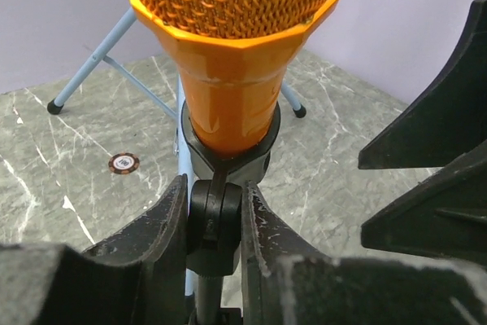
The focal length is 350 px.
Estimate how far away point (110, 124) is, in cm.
53.7
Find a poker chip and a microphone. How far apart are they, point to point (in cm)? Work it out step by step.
Poker chip: at (123, 163), depth: about 47.3 cm
Microphone: at (231, 3), depth: about 6.6 cm
Gap in the image plane: about 15.6 cm
Depth gap = 47.3 - 6.6 = 40.7 cm
Straight-line distance = sqrt(gap in the image plane^2 + depth gap^2) = sqrt(15.6^2 + 40.7^2) = 43.6 cm
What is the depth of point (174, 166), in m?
0.48
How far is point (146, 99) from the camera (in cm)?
59.9
